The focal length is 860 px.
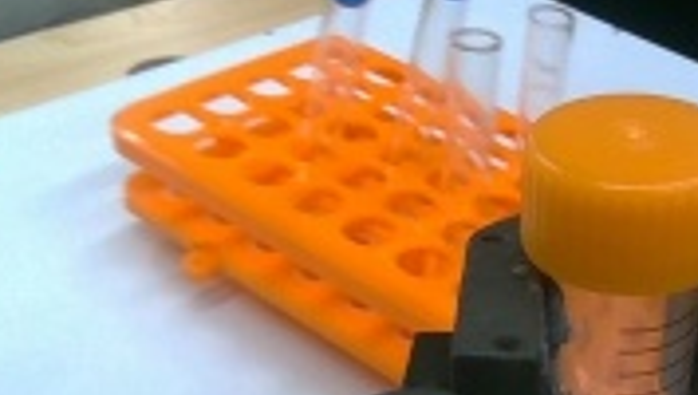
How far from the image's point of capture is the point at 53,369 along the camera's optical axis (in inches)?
11.59

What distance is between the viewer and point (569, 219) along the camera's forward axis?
0.082m

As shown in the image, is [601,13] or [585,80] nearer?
[585,80]

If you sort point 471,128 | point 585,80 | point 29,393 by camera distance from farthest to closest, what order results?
point 585,80
point 29,393
point 471,128

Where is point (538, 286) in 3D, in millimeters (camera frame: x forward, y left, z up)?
(85, -19, -9)

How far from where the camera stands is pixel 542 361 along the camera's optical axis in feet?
0.237

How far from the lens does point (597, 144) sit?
0.086 m

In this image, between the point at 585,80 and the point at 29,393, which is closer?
the point at 29,393

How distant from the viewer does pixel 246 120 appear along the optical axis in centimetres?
33.6

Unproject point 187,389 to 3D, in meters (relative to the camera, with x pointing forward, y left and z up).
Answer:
(0.289, 0.051, -0.063)

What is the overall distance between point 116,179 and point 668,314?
1.071ft

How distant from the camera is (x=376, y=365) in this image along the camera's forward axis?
278 mm

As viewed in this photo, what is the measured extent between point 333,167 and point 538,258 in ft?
0.743

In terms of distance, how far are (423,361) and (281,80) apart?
0.289m

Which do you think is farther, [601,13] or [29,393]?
[601,13]

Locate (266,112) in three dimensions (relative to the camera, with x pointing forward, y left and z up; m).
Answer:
(0.341, 0.029, 0.031)

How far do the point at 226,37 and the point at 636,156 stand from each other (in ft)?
1.591

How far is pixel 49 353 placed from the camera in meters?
0.300

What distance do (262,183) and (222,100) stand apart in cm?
5.4

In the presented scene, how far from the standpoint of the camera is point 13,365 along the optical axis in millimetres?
295

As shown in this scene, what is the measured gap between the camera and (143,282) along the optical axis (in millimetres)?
332

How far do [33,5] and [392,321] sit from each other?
2.062 metres

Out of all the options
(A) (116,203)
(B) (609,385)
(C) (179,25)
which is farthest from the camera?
(C) (179,25)
